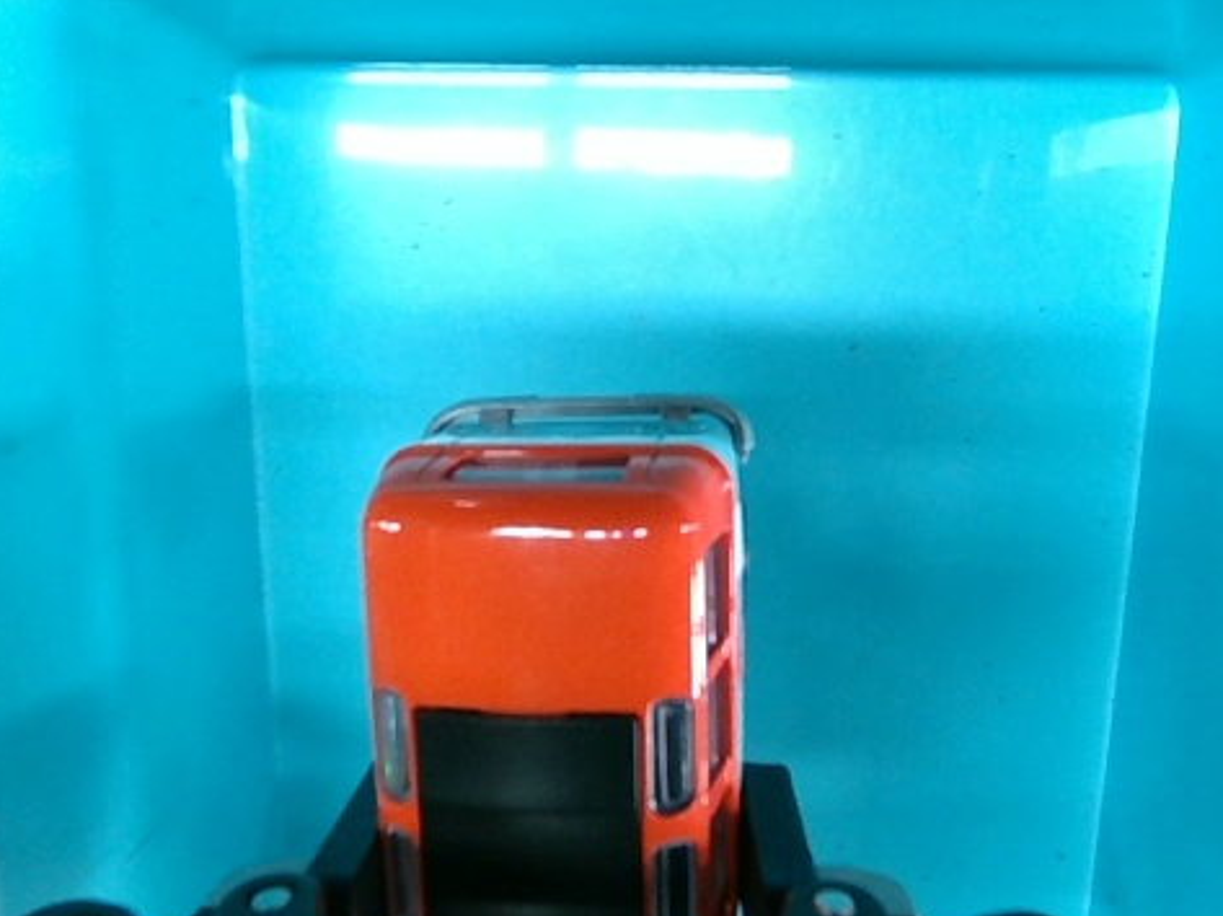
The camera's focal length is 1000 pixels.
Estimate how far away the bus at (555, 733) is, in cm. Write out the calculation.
Actual size ≈ 4.8 cm
Opposite edges: (373, 733), (740, 733)
Size in the image = 740 - 373 = 367 px
Distance = focal length * actual size / size in the image = 1000 * 4.8 / 367 = 13.1 cm
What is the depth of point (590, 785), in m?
0.122
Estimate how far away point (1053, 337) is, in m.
0.237
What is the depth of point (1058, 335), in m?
0.236
